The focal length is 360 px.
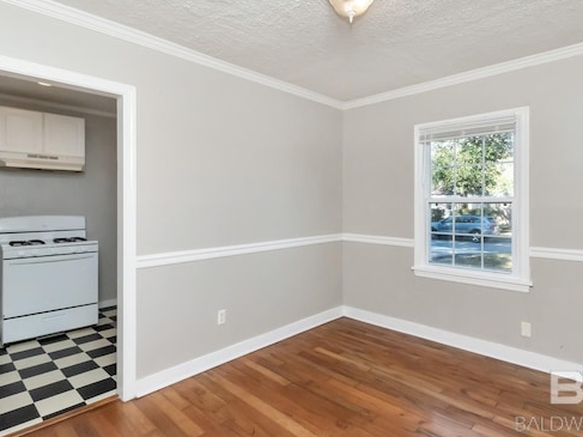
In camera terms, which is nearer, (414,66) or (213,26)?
(213,26)

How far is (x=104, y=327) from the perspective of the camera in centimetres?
393

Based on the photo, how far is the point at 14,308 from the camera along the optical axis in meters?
3.46

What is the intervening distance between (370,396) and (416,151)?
2.22m

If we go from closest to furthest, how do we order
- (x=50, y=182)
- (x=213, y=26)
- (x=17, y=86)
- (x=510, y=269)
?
1. (x=213, y=26)
2. (x=510, y=269)
3. (x=17, y=86)
4. (x=50, y=182)

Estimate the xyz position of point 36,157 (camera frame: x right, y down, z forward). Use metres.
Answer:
(-2.58, -0.62, 3.84)

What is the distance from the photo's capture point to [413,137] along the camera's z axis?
3.40 meters

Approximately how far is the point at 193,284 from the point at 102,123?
2.83 metres

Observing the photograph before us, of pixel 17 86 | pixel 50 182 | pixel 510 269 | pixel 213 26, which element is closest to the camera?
pixel 213 26

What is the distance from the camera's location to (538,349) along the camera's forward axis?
8.76ft

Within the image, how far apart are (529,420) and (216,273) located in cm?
237

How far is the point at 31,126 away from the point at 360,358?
389 cm

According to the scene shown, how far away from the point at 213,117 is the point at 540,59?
2.57 m

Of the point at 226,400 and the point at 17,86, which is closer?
the point at 226,400

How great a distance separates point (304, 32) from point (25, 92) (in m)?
3.04

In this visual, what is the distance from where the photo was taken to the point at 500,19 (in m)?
2.10

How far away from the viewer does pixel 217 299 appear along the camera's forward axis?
2.99 m

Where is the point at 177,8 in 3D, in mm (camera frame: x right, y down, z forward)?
(-659, -1231, 2139)

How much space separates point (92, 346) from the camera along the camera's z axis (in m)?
3.42

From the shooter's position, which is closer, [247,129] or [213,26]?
[213,26]

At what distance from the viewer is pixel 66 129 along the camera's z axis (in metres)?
3.99

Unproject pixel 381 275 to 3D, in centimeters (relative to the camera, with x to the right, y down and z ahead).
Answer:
(96, 61, 372)

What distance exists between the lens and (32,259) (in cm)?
357
